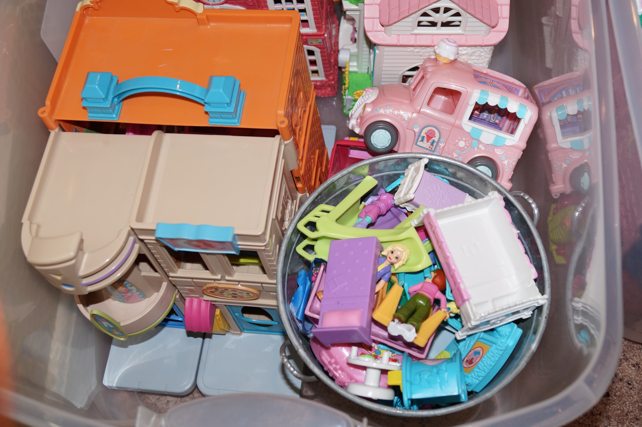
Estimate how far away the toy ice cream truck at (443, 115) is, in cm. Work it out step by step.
Edges: (361, 96), (527, 141)
True span ≈ 21.2 cm
Span in pixels = √((527 − 361)² + (141 − 96)²) = 172 px
Focal length ≈ 800 px
Depth = focal length × true span / span in pixels = 800 × 21.2 / 172 = 98.6 cm
